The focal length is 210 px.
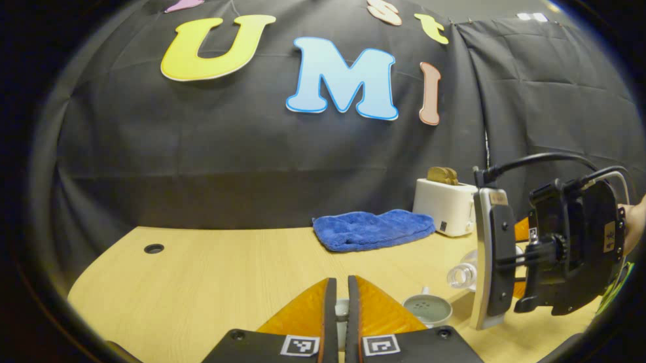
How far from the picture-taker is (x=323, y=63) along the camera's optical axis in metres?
0.573

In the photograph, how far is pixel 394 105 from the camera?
0.671m

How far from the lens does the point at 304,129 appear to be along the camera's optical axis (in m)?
0.585

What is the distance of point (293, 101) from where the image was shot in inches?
22.21

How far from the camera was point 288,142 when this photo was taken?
0.577 meters

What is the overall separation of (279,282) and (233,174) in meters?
0.353

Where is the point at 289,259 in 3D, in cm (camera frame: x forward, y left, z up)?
(42.6, 7.6, -19.4)

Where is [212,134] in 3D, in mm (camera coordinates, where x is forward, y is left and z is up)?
(512, 309, 151)

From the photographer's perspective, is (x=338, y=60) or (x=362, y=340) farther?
(x=338, y=60)

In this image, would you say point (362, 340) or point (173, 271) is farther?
point (173, 271)

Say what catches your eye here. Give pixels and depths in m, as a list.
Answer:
- open teapot [429,309]: 0.195 m
- wooden counter [208,274]: 0.325 m
- blue cloth [372,229]: 0.548 m

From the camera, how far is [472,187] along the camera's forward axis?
53.6 centimetres

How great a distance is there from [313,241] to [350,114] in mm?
445

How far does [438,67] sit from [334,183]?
31.68 inches

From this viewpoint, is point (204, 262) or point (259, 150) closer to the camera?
point (204, 262)

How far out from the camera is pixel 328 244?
18.77 inches

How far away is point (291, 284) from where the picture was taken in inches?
12.94

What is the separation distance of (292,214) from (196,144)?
1.202 ft
